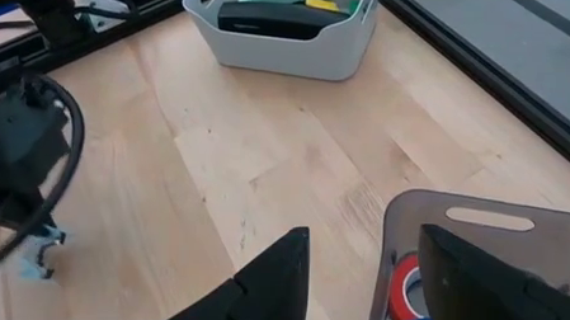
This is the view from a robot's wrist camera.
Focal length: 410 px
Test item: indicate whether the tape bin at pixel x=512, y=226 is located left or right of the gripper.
right
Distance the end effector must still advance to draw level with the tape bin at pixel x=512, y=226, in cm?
16.7 cm
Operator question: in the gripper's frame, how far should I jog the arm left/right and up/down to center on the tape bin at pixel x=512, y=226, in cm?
right by 12.6 cm, then down by 8.5 cm
